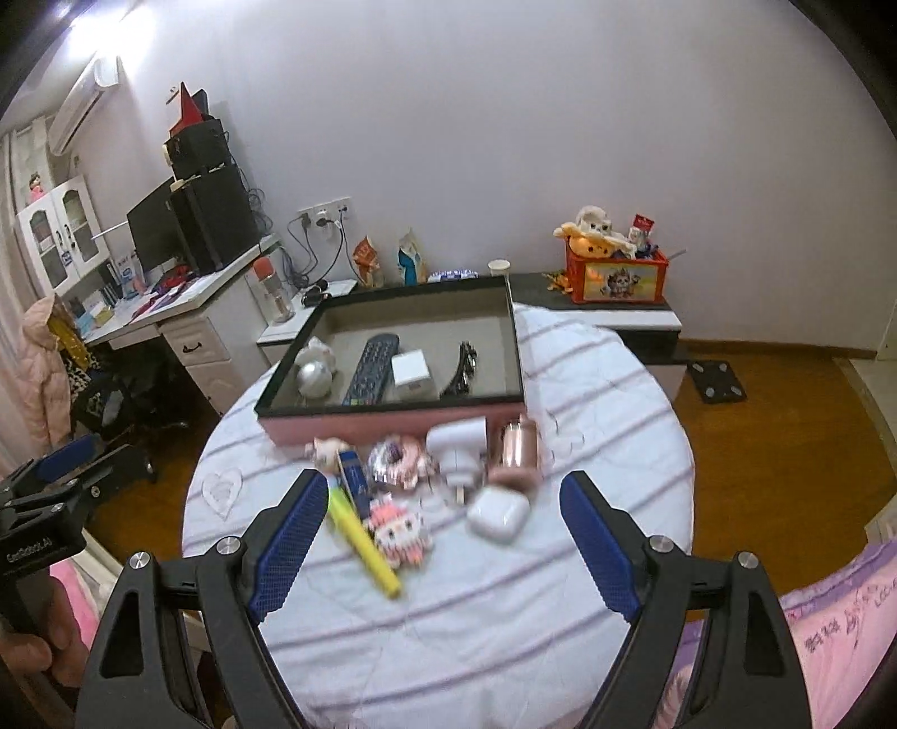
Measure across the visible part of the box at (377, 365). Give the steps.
True span ~ 30.0 cm
Opposite edges: (270, 378), (517, 350)
Span in the image = sqrt((517 - 270)**2 + (378 - 350)**2) = 249 px
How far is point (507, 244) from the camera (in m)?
1.199
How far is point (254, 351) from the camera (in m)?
1.166
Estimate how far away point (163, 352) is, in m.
1.431
